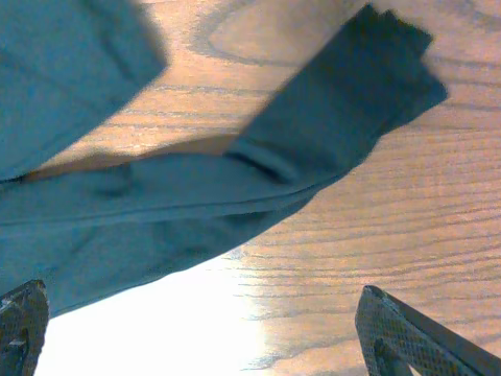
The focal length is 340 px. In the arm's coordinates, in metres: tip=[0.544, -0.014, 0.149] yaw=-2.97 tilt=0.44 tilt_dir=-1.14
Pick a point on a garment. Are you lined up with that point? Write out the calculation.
Garment: pixel (93, 231)
Spot straight below the gripper: (228, 234)
Offset right in the picture ≈ -0.104 m
Offset up in the picture ≈ 0.000 m
Picture right, in the arm's axes = (cos(yaw), sin(yaw)) = (cos(-2.97), sin(-2.97)) = (-0.985, -0.171)
Picture up, in the arm's axes = (-sin(yaw), cos(yaw)) = (0.171, -0.985)
Move = offset right · picture right + offset up · picture up = -0.104 · (-0.985, -0.171) + 0.000 · (0.171, -0.985) = (0.102, 0.018) m
Goal = tip + move = (0.544, -0.014) + (0.102, 0.018) = (0.646, 0.004) m
Distance to move = √(0.102² + 0.018²) = 0.104 m
Lined up (within 0.02 m)? 0.104 ≥ 0.02, so no
